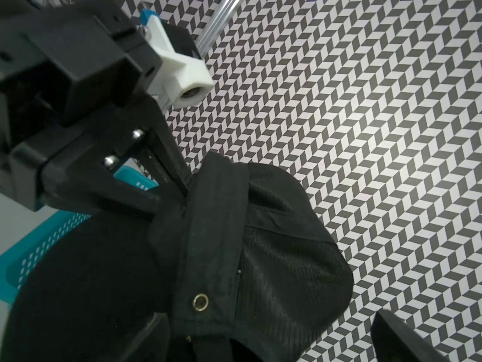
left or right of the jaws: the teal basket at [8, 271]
left
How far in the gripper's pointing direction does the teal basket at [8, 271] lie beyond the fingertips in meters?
0.13
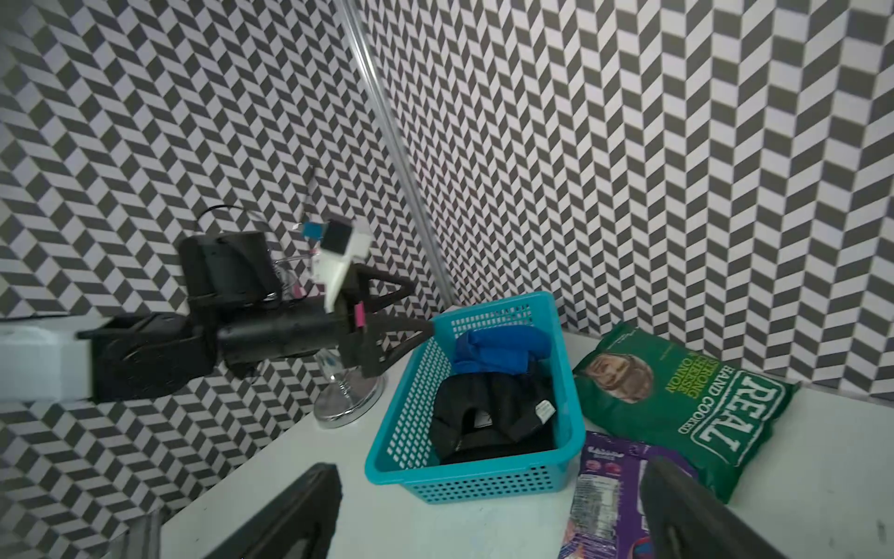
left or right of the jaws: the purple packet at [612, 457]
right
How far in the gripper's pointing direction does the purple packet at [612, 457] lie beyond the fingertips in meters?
0.19
